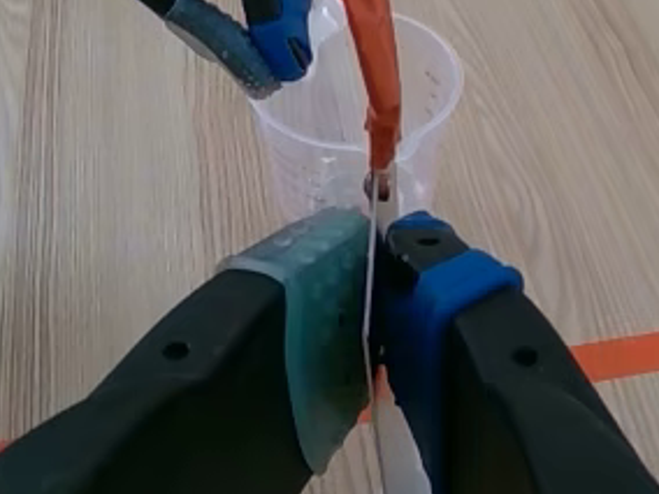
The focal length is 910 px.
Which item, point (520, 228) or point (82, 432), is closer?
point (82, 432)

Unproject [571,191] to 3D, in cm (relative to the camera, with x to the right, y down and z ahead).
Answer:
(12.7, -2.9, 46.5)

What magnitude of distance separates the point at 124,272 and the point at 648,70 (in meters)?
0.318

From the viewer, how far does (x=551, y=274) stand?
17.03 inches

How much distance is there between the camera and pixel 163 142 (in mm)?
501

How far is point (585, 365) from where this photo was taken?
399mm

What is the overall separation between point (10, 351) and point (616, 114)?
33.3 cm

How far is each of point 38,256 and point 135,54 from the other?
0.150 m

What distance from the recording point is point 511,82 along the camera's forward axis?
20.50 inches

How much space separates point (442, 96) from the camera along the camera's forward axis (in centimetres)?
41.5

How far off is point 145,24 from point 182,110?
0.082 meters

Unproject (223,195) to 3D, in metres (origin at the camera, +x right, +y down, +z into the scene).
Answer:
(-0.052, -0.026, 0.476)

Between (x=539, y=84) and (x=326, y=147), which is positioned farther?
(x=539, y=84)

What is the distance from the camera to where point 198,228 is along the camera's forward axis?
46.3 centimetres

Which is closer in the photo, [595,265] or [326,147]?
[326,147]

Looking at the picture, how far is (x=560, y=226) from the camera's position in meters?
0.452

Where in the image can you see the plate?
(374, 251)

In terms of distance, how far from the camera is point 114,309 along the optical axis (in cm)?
43.5
